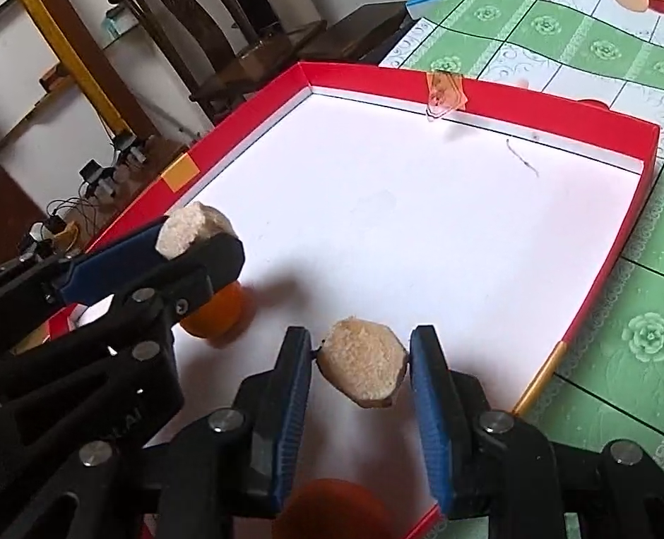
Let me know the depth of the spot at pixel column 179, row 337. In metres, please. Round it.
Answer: 0.21
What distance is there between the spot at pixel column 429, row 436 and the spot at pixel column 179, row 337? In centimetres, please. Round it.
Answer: 16
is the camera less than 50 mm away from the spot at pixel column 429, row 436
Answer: no
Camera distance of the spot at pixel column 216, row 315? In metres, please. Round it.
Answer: 0.18
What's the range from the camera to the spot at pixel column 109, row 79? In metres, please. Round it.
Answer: 1.54
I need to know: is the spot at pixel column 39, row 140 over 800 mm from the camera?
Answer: yes
